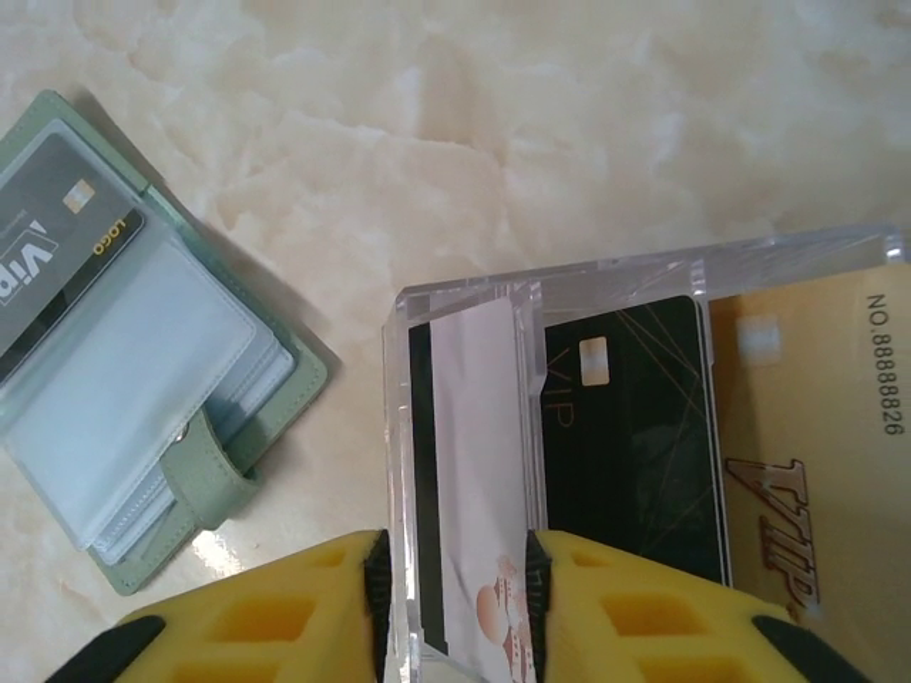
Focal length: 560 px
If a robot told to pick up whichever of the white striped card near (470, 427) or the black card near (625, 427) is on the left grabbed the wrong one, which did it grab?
the black card

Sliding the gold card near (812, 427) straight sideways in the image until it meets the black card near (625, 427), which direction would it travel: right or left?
left

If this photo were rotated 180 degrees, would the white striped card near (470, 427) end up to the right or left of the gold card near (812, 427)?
right

